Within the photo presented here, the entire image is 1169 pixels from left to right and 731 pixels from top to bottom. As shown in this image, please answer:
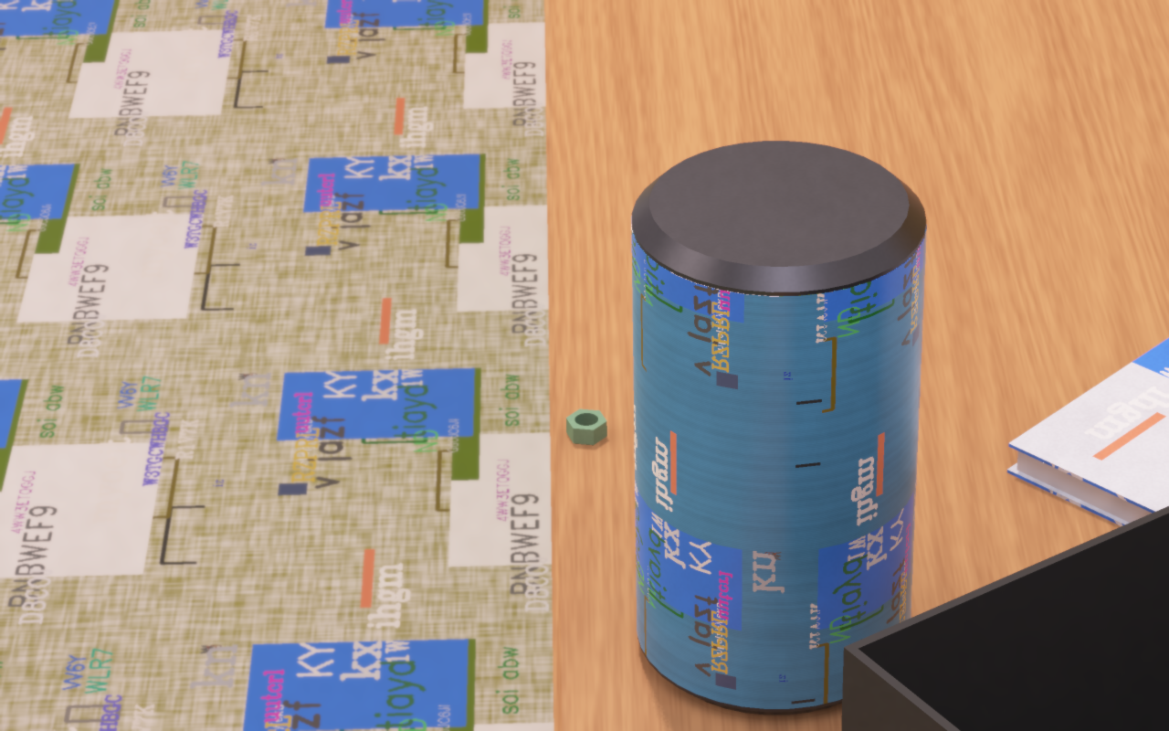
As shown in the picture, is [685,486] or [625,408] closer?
[685,486]

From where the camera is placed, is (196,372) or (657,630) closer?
(657,630)

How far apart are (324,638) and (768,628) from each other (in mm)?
1445

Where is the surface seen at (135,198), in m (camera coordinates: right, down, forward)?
(-0.369, -0.137, 2.697)

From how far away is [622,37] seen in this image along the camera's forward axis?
107.9 cm

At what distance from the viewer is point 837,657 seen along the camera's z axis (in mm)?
762

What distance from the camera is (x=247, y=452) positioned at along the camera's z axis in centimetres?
237.1

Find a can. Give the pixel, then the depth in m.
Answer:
[774, 418], 0.724 m

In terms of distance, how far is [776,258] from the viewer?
71.1 centimetres

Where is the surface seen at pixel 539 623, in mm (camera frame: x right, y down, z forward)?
(-30, 172, 2188)

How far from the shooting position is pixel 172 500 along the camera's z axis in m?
2.321

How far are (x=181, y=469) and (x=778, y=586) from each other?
1.641 metres

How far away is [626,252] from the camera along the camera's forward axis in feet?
3.147

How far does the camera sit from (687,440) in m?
0.736

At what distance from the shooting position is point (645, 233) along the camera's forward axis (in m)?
0.727

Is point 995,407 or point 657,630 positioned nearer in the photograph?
point 657,630

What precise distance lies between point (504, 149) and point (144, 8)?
0.440 meters
